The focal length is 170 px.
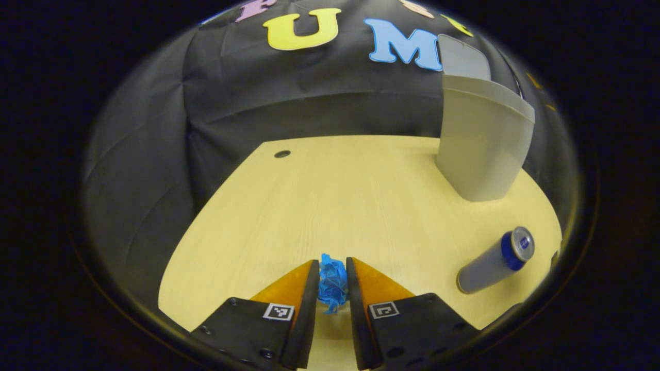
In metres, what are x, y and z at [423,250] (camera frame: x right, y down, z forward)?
(0.144, 0.104, 0.215)

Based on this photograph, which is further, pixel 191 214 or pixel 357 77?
pixel 191 214

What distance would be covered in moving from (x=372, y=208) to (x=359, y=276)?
0.660 feet

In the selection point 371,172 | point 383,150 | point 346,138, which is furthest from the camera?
point 346,138

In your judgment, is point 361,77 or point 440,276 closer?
point 440,276

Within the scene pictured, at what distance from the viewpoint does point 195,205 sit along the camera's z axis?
2.248 feet

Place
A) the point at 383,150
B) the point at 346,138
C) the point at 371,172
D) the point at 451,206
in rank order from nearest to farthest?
the point at 451,206
the point at 371,172
the point at 383,150
the point at 346,138

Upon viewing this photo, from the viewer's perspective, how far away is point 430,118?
595 millimetres

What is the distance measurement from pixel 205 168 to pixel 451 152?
3.745 feet

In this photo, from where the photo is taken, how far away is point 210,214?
0.307m

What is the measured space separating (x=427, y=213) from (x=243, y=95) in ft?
2.740

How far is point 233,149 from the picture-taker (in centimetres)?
72.9

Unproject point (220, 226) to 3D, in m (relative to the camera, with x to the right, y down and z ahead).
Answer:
(-0.228, 0.080, 0.279)

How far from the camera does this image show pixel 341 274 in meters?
0.131

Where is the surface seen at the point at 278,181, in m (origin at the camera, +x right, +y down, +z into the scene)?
(-0.131, -0.030, 0.392)

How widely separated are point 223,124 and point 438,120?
1049 mm

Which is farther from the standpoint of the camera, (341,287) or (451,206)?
(451,206)

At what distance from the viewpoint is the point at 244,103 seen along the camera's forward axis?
0.571 meters

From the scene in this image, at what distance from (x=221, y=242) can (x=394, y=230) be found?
0.312 m

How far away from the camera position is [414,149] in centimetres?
50.1

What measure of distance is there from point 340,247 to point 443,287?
17.8 centimetres

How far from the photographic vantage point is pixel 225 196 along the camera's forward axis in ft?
1.178

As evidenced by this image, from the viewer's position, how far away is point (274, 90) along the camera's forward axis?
54.3 cm
